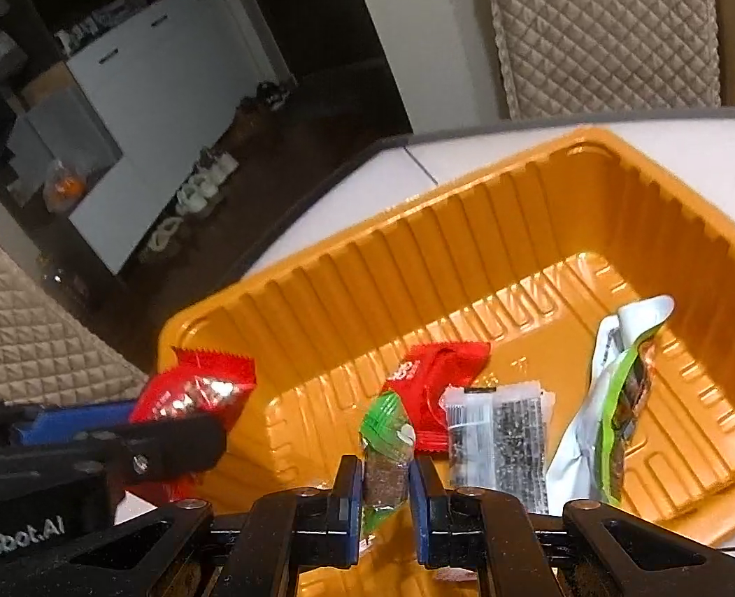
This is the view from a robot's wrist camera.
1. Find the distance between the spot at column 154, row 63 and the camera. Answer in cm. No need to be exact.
Close to 211 cm.
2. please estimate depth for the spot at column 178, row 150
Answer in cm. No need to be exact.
I'd estimate 228 cm.
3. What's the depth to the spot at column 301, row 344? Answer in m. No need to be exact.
0.29 m or so.
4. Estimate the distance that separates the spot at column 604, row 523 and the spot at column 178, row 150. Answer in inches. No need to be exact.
Roughly 98 in in a straight line.
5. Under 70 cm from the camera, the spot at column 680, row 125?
Yes.
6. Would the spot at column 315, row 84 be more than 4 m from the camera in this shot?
No.
